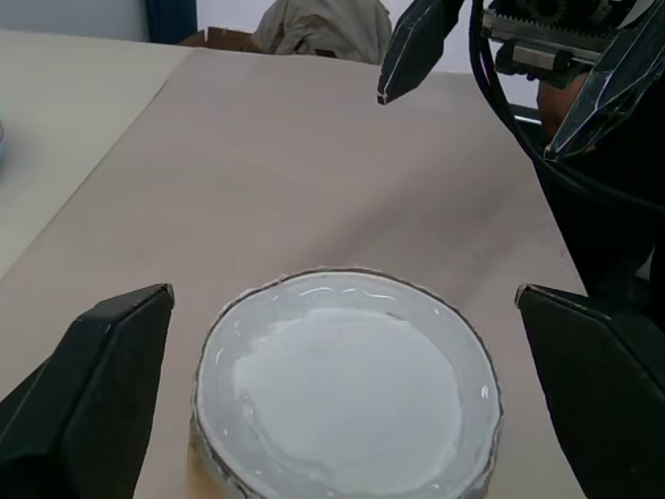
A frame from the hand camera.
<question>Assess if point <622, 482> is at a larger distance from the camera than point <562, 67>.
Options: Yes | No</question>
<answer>No</answer>
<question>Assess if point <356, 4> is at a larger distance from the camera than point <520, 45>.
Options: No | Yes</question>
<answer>Yes</answer>
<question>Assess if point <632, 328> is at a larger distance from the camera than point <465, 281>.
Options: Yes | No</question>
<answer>No</answer>
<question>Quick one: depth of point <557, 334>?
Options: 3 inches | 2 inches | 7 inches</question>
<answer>3 inches</answer>
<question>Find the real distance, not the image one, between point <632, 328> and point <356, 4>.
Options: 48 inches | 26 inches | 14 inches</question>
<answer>48 inches</answer>
